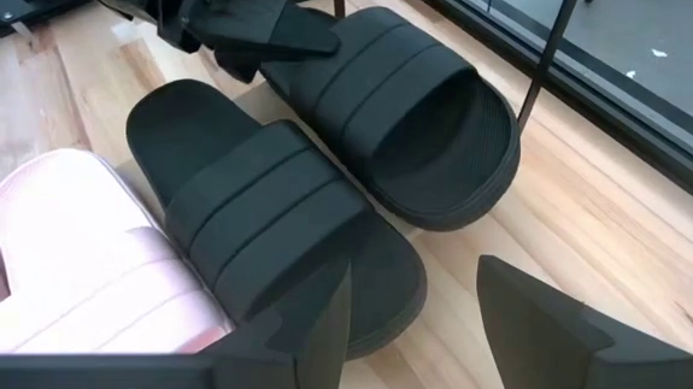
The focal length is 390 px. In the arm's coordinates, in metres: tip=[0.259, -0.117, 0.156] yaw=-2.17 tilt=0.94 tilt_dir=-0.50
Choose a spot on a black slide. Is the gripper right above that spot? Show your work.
Black slide: pixel (427, 172)
Spot straight below the gripper: (437, 373)
Offset right in the picture ≈ 0.003 m
Offset up in the picture ≈ 0.090 m
Picture right, in the arm's axes = (cos(yaw), sin(yaw)) = (cos(-2.17), sin(-2.17)) = (-0.564, -0.826)
Picture up, in the arm's axes = (-sin(yaw), cos(yaw)) = (0.826, -0.564)
Move = offset right × picture right + offset up × picture up = 0.003 × (-0.564, -0.826) + 0.090 × (0.826, -0.564) = (0.073, -0.053) m
New position = tip + move = (0.259, -0.117) + (0.073, -0.053) = (0.332, -0.170) m
Length of the move = √(0.073² + (-0.053)²) = 0.090 m
Lined up (within 0.02 m)? 0.090 ≥ 0.02, so no
